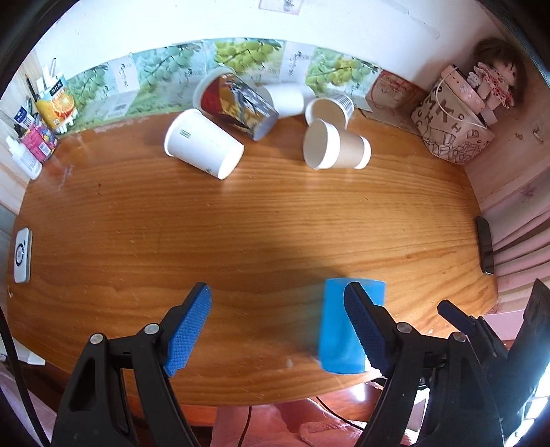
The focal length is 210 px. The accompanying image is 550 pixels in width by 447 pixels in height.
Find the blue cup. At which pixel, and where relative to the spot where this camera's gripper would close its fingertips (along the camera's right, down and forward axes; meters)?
(344, 327), offset (0.067, 0.059, 0.051)

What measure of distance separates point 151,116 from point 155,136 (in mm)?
63

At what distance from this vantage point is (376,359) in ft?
0.212

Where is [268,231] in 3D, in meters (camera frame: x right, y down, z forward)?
(-0.008, 0.003, 0.259)

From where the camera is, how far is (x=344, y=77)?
361 mm

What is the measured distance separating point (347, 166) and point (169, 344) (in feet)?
0.985

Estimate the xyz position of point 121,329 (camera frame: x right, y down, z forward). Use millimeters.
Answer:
(-186, 121, 184)

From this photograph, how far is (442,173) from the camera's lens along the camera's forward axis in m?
0.385

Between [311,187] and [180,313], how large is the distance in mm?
251

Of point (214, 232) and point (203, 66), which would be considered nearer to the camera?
point (214, 232)

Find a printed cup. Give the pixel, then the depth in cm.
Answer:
(237,103), 25.0 cm

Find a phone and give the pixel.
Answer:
(485, 246)

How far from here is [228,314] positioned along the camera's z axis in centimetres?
21.7

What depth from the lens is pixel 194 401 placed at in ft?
0.560

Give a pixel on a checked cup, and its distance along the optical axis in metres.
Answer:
(330, 108), 0.288 metres

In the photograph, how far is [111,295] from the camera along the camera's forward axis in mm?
195

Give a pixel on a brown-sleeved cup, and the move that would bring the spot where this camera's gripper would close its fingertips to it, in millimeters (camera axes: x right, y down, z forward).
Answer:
(335, 150), offset (79, -139, 124)

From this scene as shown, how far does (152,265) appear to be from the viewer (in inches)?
8.65

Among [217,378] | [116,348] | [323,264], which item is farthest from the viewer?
[323,264]

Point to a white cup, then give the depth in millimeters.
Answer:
[203,144], 225 millimeters

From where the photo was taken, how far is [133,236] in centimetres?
22.6

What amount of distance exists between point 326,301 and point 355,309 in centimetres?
11.5
